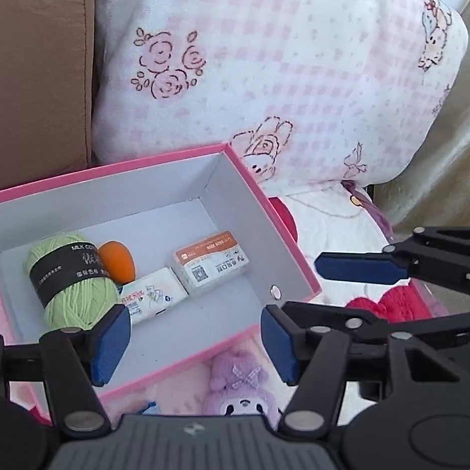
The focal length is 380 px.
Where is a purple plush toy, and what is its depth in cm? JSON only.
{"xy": [241, 382], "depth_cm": 36.1}
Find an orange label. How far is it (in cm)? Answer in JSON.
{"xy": [206, 248], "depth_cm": 43.9}
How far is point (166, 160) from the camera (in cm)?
40.7
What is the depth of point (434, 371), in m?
0.072
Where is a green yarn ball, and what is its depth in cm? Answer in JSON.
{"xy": [68, 282], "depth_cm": 32.7}
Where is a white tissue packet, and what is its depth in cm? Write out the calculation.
Pixel: (153, 300)
Opposite edges: (143, 277), (161, 312)
Span in pixels = sqrt((161 - 143)^2 + (312 - 277)^2) = 39 px
Physical span ≈ 4.4 cm
Distance from the camera = focal length * physical span / span in pixels = 380 * 4.4 / 39 = 42.9 cm
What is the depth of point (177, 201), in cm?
50.1
